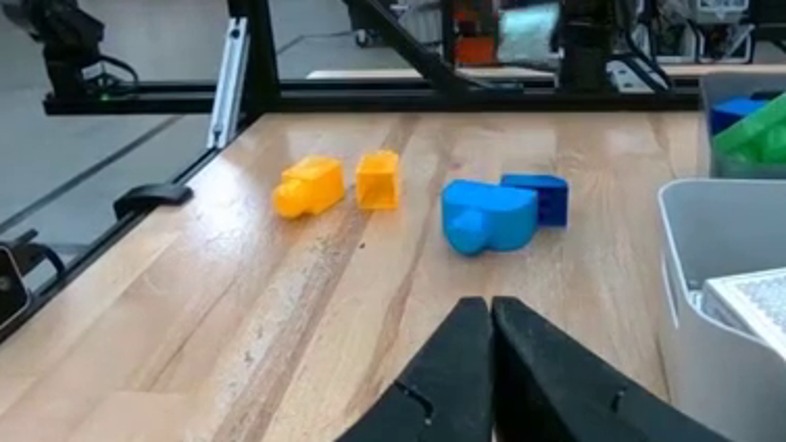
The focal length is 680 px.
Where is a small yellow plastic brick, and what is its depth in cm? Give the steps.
Location: (376, 176)
Edge pixels: (377, 151), (377, 209)
Span in the image = 209 − 151 = 58 px
Real span ≈ 4.8 cm
Depth = focal length × real span / span in the image = 680 × 4.8 / 58 = 56.3 cm
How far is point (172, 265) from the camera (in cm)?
47.3
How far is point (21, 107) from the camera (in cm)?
368.1
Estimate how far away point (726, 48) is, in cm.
222.8
